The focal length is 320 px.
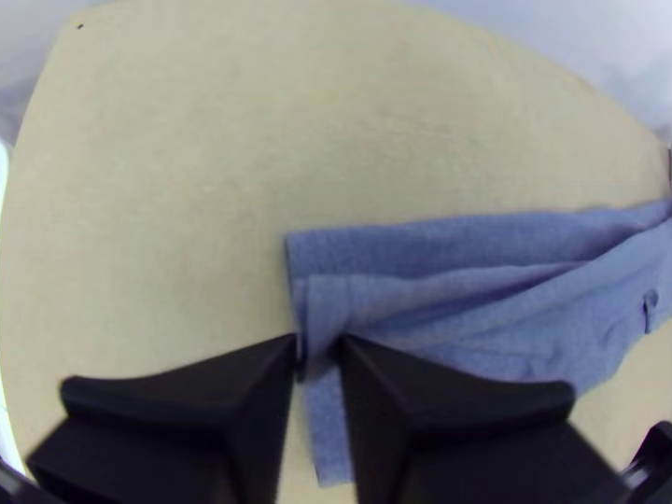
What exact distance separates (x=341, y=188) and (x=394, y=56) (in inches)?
4.93

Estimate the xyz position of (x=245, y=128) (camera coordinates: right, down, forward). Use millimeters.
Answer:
(-55, -77, 183)

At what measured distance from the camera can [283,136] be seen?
0.614ft

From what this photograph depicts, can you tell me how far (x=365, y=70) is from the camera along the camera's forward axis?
0.208m

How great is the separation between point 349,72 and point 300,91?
42mm

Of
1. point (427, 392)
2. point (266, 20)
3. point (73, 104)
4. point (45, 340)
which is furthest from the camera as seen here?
point (266, 20)

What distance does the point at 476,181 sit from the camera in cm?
21.3

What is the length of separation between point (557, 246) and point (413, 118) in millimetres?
149

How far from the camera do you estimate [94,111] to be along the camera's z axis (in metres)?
0.162

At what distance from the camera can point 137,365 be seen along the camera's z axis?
0.493 feet

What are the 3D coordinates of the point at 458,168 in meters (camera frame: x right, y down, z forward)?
(0.087, -0.059, 0.211)

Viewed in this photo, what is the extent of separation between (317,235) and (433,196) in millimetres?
84

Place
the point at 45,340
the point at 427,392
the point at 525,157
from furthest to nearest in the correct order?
1. the point at 525,157
2. the point at 45,340
3. the point at 427,392

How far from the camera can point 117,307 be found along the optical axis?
0.500 feet

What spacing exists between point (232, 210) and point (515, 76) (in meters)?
0.291

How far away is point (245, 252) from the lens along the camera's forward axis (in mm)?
173

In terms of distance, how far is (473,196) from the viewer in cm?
21.1

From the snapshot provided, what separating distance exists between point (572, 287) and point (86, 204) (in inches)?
13.90

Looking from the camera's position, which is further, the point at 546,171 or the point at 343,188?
the point at 546,171

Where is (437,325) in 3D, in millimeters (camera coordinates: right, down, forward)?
(59, 42, 176)

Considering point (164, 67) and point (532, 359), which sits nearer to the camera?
point (164, 67)

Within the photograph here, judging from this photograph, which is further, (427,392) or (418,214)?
(418,214)

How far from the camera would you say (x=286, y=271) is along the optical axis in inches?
6.95
